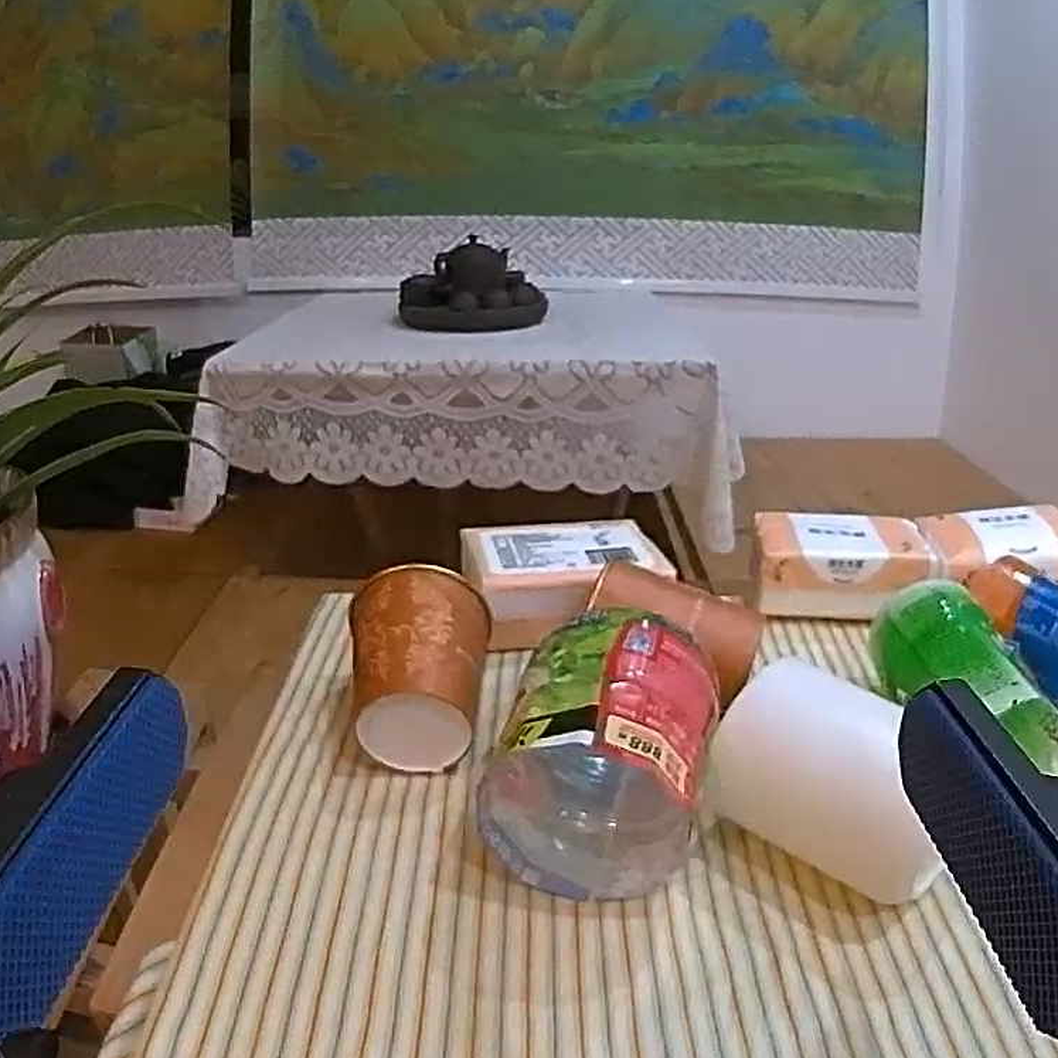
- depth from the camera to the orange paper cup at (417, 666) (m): 0.373
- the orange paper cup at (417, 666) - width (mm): 60
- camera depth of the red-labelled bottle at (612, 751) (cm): 28.1
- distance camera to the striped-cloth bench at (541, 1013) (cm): 24.8
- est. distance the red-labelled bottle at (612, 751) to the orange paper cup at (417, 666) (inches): 4.8
